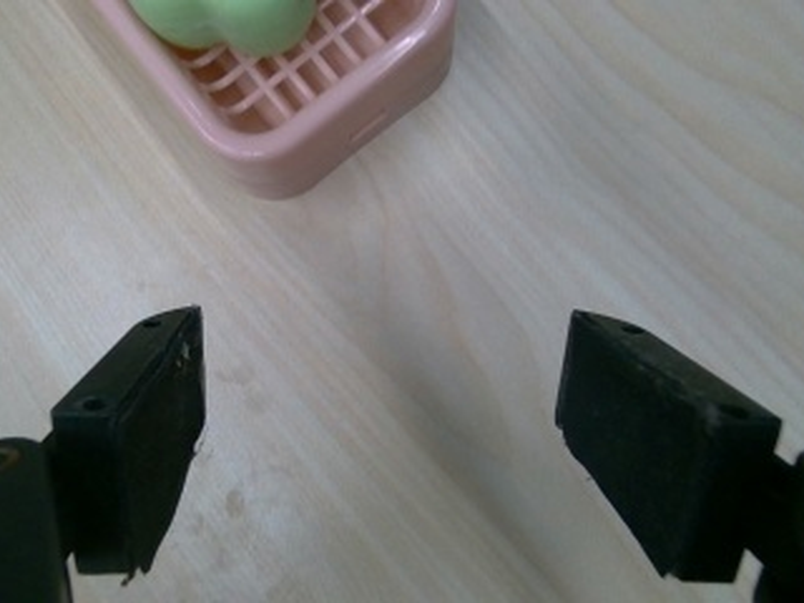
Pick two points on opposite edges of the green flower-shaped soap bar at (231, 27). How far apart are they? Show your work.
Physical span ≈ 4.3 cm
Edges: (149, 27), (307, 27)
Span in pixels = 307 - 149 = 158 px
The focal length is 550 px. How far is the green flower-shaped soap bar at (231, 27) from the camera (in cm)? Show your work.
Distance from the camera = focal length · physical span / span in pixels = 550 · 4.3 / 158 = 15.0 cm
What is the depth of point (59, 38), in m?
0.19
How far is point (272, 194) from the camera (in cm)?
17.2
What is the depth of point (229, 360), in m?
0.18
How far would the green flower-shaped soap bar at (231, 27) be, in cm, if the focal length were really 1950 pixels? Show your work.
Distance from the camera = focal length · physical span / span in pixels = 1950 · 4.3 / 158 = 53.1 cm
